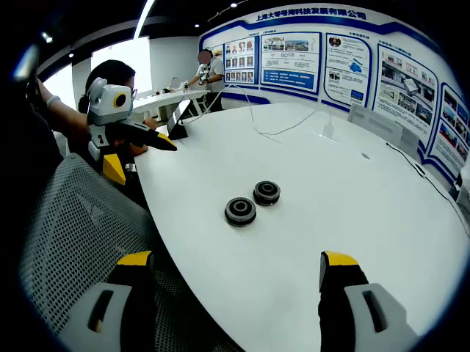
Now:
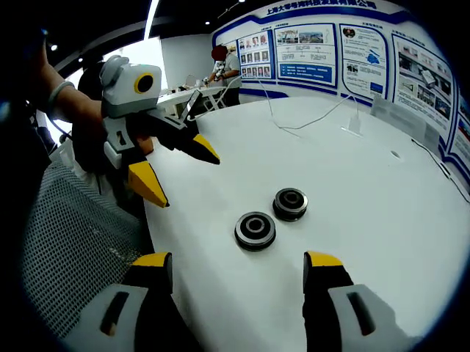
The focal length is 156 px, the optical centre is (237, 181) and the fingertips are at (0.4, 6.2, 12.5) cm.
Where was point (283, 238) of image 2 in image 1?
[262, 218]
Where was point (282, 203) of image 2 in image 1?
[260, 191]
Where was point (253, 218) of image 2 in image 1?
[239, 201]
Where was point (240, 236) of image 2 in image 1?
[229, 213]
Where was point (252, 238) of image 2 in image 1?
[238, 215]
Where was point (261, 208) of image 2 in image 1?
[244, 194]
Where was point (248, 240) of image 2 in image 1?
[235, 217]
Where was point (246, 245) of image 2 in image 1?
[233, 220]
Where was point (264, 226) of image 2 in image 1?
[247, 207]
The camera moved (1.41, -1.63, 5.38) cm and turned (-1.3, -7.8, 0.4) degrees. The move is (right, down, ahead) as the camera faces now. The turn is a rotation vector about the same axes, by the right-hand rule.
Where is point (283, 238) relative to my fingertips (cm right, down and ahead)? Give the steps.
Match in image 1: (262, 218)
Lens distortion: too large to triangulate
Depth by eye: about 16.0 cm
Right of the camera: about 5.1 cm
Down from the camera: about 6.4 cm
From the fingertips = (right, down, depth) - fingertips = (5.1, 6.4, 16.0) - (0.4, 6.2, 12.5) = (4.7, 0.2, 3.5) cm
Would the fingertips close on that exact spot? no
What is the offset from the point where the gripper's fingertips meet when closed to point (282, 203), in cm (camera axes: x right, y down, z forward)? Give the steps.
Match in image 1: (260, 191)
Lens distortion: small
Without the rotation = (260, 191) rotated by (1.3, 7.8, -0.4) degrees = (282, 187)
Shift in y = 187 - 203 = -16 px
Pixels from centre = 187 - 181 = 6 px
Depth = (focal length * move down - pixels from centre * move ahead) / shift = (156 * (-1.63) - 6 * 5.38) / (-16) = (-254.28 - 32.28) / (-16) = -286.56 / (-16) = 17.9 cm
Right of the camera: about 5.3 cm
Down from the camera: about 2.6 cm
From the fingertips = (right, down, depth) - fingertips = (5.3, 2.6, 17.9) - (0.4, 6.2, 12.5) = (4.9, -3.6, 5.4) cm
Would the fingertips close on that exact spot? no
